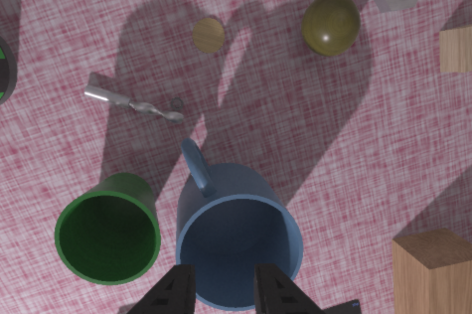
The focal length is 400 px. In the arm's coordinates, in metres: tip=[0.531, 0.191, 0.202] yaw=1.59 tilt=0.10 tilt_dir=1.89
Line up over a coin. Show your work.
Coin: at (208, 35)
Going straight down, the gripper lands at: (195, 134)
Error right in the image: about 0.012 m
Error up in the image: about 0.076 m
Image right, in the arm's axes = (cos(yaw), sin(yaw)) = (cos(1.59), sin(1.59)) = (-0.019, 1.000)
Image up, in the arm's axes = (-sin(yaw), cos(yaw)) = (-1.000, -0.019)
Move = error right * image right + error up * image up = 0.012 * (-0.019, 1.000) + 0.076 * (-1.000, -0.019) = (-0.076, 0.011) m
Goal = tip + move = (0.531, 0.191) + (-0.076, 0.011) = (0.455, 0.202) m
Length of the move = sqrt((-0.076)^2 + 0.011^2) = 0.077 m
Lined up before moving (within 0.02 m)? 0.077 >= 0.02, so no
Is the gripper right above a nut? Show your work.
Nut: at (173, 106)
Going straight down, the gripper lands at: (195, 134)
Error right in the image: about -0.017 m
Error up in the image: about 0.023 m
Image right, in the arm's axes = (cos(yaw), sin(yaw)) = (cos(1.59), sin(1.59)) = (-0.019, 1.000)
Image up, in the arm's axes = (-sin(yaw), cos(yaw)) = (-1.000, -0.019)
Move = error right * image right + error up * image up = -0.017 * (-0.019, 1.000) + 0.023 * (-1.000, -0.019) = (-0.023, -0.017) m
Goal = tip + move = (0.531, 0.191) + (-0.023, -0.017) = (0.508, 0.174) m
Length of the move = sqrt((-0.023)^2 + (-0.017)^2) = 0.029 m
Lined up (within 0.02 m)? 0.029 >= 0.02, so no
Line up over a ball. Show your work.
Ball: at (331, 24)
Going straight down, the gripper lands at: (195, 134)
Error right in the image: about 0.095 m
Error up in the image: about 0.080 m
Image right, in the arm's axes = (cos(yaw), sin(yaw)) = (cos(1.59), sin(1.59)) = (-0.019, 1.000)
Image up, in the arm's axes = (-sin(yaw), cos(yaw)) = (-1.000, -0.019)
Move = error right * image right + error up * image up = 0.095 * (-0.019, 1.000) + 0.080 * (-1.000, -0.019) = (-0.082, 0.093) m
Goal = tip + move = (0.531, 0.191) + (-0.082, 0.093) = (0.449, 0.284) m
Length of the move = sqrt((-0.082)^2 + 0.093^2) = 0.124 m
Lined up before moving (within 0.02 m)? 0.124 >= 0.02, so no
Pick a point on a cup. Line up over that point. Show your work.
Cup: at (110, 232)
Going straight down, the gripper lands at: (195, 134)
Error right in the image: about -0.071 m
Error up in the image: about -0.074 m
Image right, in the arm's axes = (cos(yaw), sin(yaw)) = (cos(1.59), sin(1.59)) = (-0.019, 1.000)
Image up, in the arm's axes = (-sin(yaw), cos(yaw)) = (-1.000, -0.019)
Move = error right * image right + error up * image up = -0.071 * (-0.019, 1.000) + (-0.074) * (-1.000, -0.019) = (0.075, -0.070) m
Goal = tip + move = (0.531, 0.191) + (0.075, -0.070) = (0.606, 0.121) m
Length of the move = sqrt(0.075^2 + (-0.070)^2) = 0.103 m
Lined up before moving (within 0.02 m)? 0.103 >= 0.02, so no
